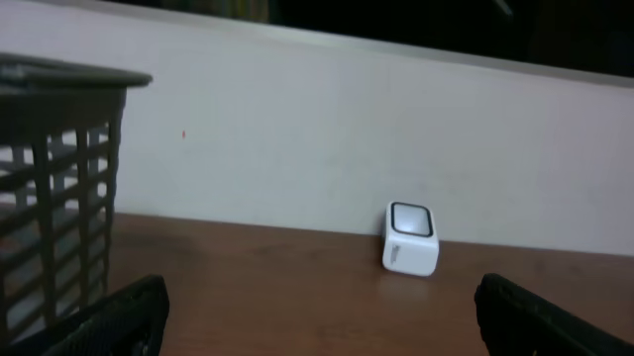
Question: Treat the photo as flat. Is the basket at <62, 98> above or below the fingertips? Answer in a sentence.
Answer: In the photo, the basket at <62, 98> is above the fingertips.

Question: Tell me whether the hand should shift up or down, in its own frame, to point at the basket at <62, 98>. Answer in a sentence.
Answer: For pointing at the basket at <62, 98>, the required vertical shift in gripper coordinates is up.

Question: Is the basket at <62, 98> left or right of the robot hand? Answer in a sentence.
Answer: The basket at <62, 98> lies to the gripper's left.

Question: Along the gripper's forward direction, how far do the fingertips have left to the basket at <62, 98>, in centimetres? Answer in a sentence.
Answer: Along where the gripper points, the separation between its tips and the basket at <62, 98> is 11.4 centimetres.

